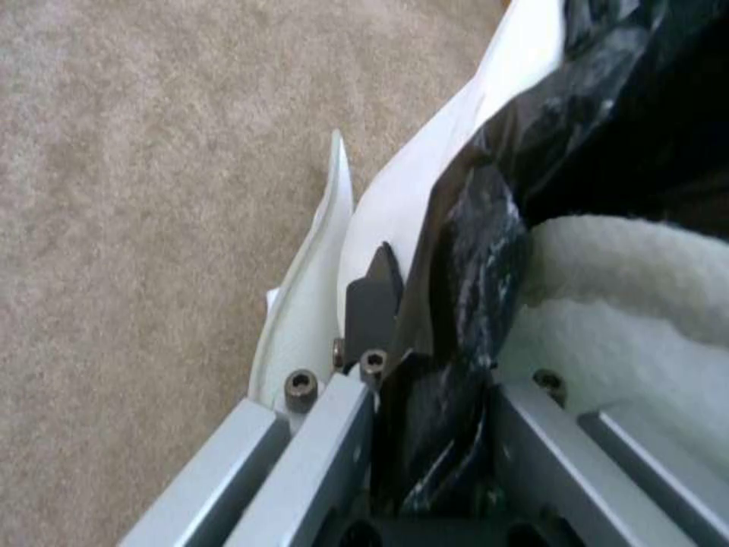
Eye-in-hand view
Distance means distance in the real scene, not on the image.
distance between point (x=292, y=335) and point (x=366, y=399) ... 18 centimetres
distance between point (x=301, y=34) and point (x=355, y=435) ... 54 centimetres
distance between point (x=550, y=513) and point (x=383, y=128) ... 48 centimetres
